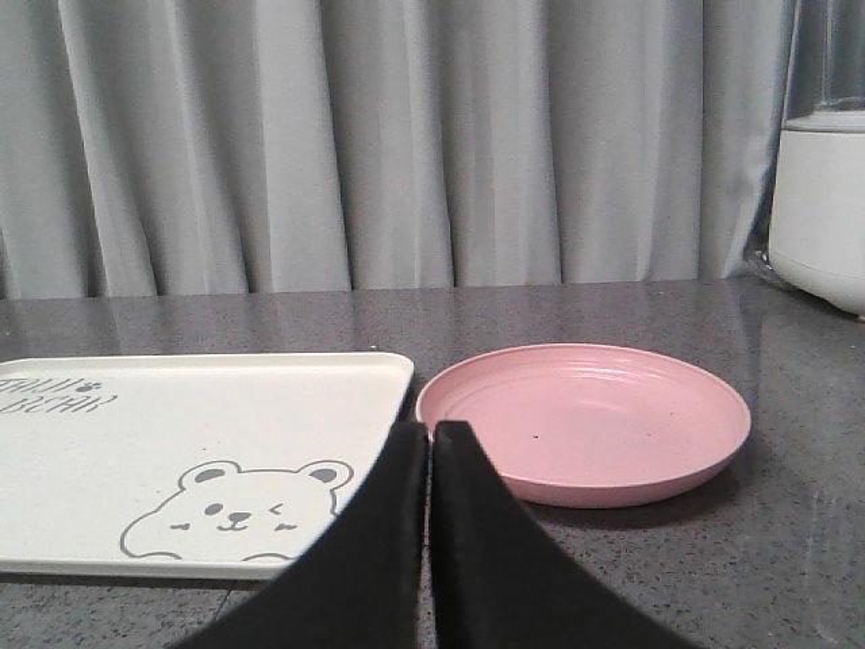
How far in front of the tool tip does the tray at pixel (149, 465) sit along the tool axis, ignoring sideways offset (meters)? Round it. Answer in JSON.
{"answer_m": 0.26}
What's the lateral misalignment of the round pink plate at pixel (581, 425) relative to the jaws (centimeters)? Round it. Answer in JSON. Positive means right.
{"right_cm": 10}
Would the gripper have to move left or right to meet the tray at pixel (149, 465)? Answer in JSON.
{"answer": "left"}
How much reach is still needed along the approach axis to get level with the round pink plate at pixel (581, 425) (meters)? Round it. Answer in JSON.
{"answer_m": 0.27}
